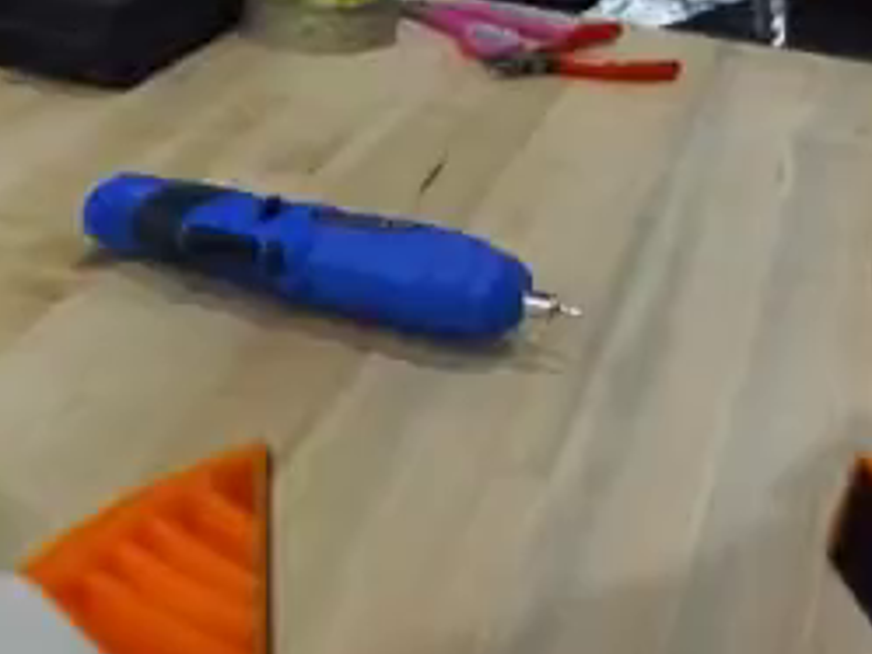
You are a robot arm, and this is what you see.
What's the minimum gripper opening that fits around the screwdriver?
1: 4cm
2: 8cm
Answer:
1
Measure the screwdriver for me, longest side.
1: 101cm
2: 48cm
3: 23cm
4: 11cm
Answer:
3
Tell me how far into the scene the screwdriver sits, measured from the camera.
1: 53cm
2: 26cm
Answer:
1
